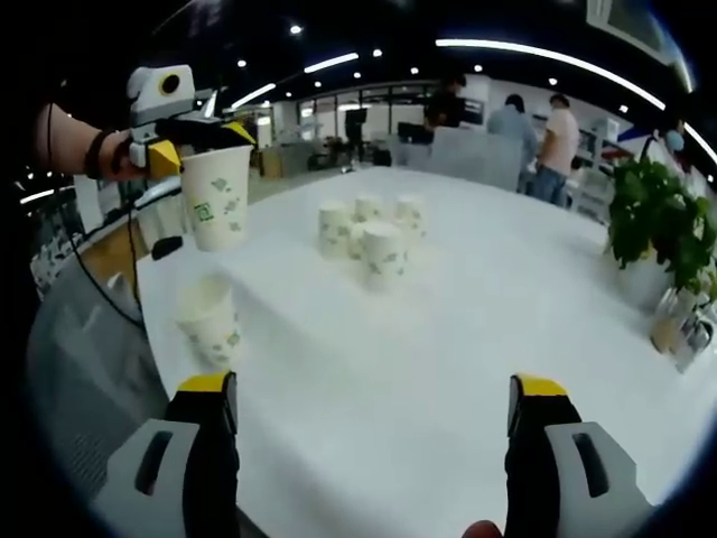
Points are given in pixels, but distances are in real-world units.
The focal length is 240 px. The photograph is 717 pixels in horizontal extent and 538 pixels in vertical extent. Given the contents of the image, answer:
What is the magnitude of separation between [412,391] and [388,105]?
575.6 centimetres

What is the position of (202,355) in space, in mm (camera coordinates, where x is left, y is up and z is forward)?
(199, -99, 217)

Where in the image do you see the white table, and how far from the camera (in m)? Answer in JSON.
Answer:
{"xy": [469, 326], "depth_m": 0.265}

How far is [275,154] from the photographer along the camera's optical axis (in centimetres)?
426.3

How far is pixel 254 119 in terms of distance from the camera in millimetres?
4404

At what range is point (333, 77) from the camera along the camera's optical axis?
4222mm

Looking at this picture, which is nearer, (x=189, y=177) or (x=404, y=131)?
(x=189, y=177)

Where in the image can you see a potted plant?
(660, 213)

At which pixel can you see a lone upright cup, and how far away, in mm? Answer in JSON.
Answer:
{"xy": [210, 321], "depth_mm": 168}

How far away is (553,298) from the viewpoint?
29.7cm

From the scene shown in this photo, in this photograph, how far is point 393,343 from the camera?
248 mm

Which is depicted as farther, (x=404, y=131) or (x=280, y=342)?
(x=404, y=131)

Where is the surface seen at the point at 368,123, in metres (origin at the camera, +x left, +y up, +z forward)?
(0.058, 3.457, 4.757)

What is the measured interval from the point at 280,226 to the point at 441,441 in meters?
0.53

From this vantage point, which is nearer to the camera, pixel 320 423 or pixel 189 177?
pixel 189 177

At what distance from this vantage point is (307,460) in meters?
0.14

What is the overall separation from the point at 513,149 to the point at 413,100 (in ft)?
15.28

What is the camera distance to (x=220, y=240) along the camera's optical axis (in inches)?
6.82

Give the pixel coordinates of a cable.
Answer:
(105, 291)

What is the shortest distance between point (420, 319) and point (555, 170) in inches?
89.48

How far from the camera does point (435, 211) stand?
1.993ft
